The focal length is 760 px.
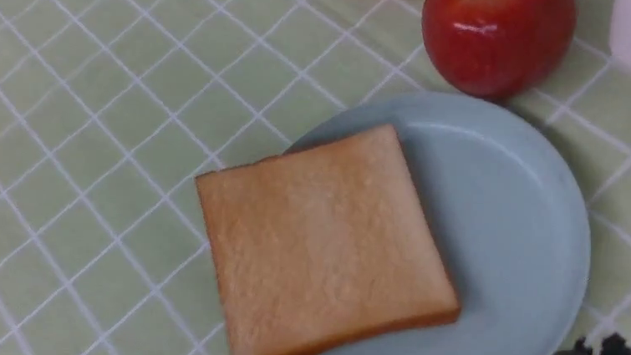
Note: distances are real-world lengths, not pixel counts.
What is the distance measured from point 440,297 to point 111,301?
21.6 cm

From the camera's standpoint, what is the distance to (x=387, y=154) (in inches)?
17.06

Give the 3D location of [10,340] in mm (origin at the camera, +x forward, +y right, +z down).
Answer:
(482, -197, 105)

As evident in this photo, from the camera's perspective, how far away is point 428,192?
43.6 centimetres

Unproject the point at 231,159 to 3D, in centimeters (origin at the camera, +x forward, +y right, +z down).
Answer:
(50.6, -5.6, -1.2)

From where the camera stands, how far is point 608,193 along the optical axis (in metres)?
0.415

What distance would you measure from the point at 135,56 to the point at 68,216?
142 mm

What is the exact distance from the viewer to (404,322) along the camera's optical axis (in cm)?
38.2

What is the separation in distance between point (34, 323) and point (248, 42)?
0.810ft

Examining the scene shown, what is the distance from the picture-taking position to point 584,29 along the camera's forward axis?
473 mm

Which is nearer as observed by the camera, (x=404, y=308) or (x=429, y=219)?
(x=404, y=308)

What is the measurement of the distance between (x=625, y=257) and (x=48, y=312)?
0.348 m

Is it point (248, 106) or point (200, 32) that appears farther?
point (200, 32)

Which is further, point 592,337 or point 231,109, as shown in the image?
point 231,109

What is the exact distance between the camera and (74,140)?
22.16 inches

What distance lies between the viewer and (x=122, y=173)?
531mm

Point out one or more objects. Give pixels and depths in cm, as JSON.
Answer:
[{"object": "plated slice", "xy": [320, 243], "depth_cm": 41.0}]

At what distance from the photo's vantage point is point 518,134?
427mm
